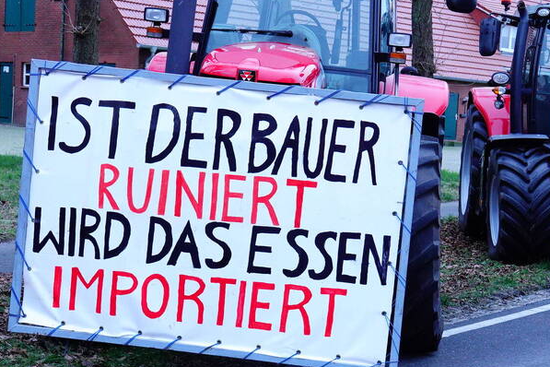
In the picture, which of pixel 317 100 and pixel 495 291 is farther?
pixel 495 291

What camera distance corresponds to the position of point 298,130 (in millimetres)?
6298

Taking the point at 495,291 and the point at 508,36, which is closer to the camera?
the point at 495,291

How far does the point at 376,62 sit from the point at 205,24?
51.6 inches

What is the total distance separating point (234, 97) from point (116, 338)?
1.53 meters

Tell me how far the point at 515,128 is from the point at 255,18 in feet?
16.9

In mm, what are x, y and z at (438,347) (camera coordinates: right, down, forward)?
(1118, 1114, 7493)

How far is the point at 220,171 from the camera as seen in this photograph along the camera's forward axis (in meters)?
6.32

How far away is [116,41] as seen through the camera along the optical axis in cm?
3216

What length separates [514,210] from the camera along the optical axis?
427 inches

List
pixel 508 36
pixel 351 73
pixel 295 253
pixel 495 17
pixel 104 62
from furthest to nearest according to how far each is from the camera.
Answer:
1. pixel 104 62
2. pixel 508 36
3. pixel 495 17
4. pixel 351 73
5. pixel 295 253

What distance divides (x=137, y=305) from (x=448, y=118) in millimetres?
33998

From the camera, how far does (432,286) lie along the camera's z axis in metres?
6.89

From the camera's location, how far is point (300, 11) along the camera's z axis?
8.26 metres

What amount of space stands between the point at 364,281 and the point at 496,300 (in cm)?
356

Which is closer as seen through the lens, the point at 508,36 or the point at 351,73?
the point at 351,73

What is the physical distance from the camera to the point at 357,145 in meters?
6.25

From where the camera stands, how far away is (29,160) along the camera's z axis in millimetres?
6457

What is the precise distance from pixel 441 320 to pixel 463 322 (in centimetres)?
85

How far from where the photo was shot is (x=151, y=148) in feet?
20.8

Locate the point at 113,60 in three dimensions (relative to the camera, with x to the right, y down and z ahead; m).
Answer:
(-4.66, -3.55, 32.35)

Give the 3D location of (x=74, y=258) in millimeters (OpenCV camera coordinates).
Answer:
(-1157, 433, 6411)

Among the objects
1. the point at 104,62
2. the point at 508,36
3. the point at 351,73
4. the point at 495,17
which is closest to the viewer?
the point at 351,73
